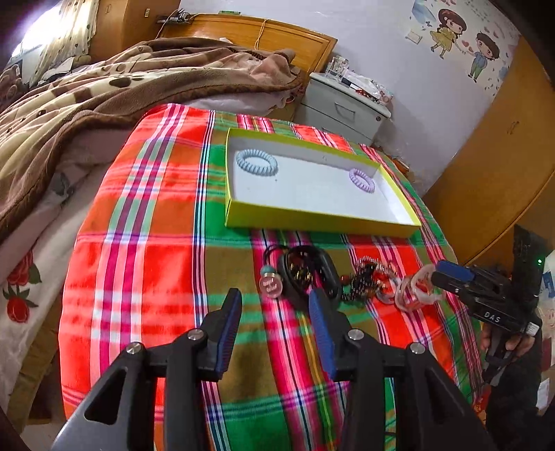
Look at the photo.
1. Does point x=317, y=88 or point x=165, y=113 sit farther from the camera?
Point x=317, y=88 lies farther out.
2. Point x=225, y=125 and the plaid tablecloth at x=146, y=264: which is further from the camera?
Farther: point x=225, y=125
3. what depth is point x=359, y=221 at
Give it in centimetres. Round it.
It's about 22 cm away.
